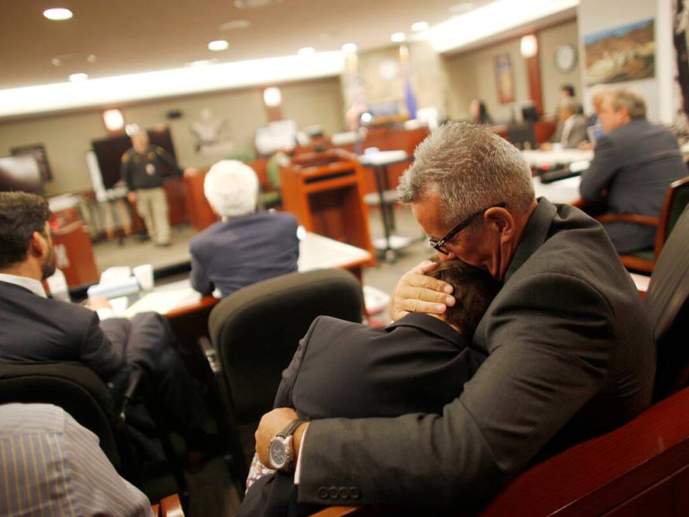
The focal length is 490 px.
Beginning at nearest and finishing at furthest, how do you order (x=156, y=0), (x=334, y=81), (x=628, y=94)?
(x=628, y=94)
(x=156, y=0)
(x=334, y=81)

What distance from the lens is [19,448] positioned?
737 mm

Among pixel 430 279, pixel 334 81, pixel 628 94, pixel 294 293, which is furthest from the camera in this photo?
pixel 334 81

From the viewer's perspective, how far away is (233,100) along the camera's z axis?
10178 mm

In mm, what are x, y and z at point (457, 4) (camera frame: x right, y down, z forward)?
(1463, -3281, 6379)

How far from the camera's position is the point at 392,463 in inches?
29.1

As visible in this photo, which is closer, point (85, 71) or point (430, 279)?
point (430, 279)

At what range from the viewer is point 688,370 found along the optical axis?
1021mm

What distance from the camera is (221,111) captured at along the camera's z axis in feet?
33.2

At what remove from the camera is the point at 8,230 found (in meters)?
1.63

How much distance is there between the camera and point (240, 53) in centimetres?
769

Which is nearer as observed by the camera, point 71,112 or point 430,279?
point 430,279

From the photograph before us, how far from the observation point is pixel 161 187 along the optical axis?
24.9ft

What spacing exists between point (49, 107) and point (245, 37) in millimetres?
4500

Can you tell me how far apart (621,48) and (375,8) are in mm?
2733

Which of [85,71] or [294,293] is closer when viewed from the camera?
[294,293]

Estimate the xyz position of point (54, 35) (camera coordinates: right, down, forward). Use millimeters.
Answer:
(-2672, -2059, 4578)

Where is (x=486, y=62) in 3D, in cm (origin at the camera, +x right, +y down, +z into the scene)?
(300, -413, 1039)

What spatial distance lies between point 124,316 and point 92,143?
26.1 ft

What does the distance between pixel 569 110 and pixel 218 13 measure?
428 centimetres

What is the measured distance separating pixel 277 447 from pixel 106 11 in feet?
14.3

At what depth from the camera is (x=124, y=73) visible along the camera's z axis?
7.92 meters

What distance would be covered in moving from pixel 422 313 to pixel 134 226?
923 cm
